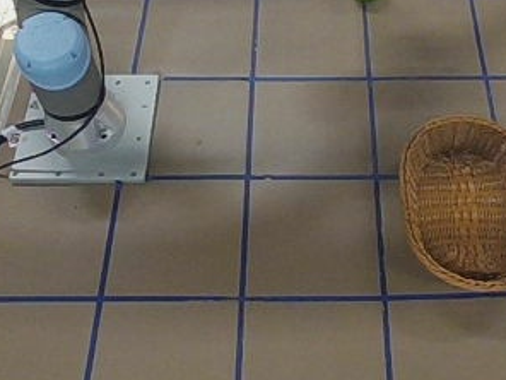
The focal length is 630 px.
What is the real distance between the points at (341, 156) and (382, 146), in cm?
8.3
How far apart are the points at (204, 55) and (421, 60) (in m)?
0.459
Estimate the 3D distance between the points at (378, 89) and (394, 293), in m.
0.444
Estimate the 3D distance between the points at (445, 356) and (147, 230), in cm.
55.8
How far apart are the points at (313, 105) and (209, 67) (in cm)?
23.9
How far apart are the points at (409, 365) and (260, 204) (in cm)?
38.7
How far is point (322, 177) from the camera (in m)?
1.185
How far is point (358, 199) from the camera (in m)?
1.157
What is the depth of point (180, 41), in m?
1.350
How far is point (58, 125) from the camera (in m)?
1.141
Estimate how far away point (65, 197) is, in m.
1.162
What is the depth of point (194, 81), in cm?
130.0
